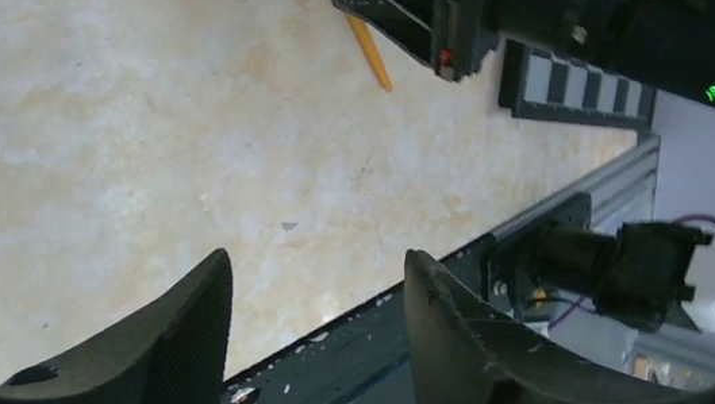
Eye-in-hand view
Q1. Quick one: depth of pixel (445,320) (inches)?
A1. 3.9

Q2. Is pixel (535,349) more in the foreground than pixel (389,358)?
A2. yep

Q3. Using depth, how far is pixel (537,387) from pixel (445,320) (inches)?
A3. 1.3

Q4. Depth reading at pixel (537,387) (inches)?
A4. 2.7

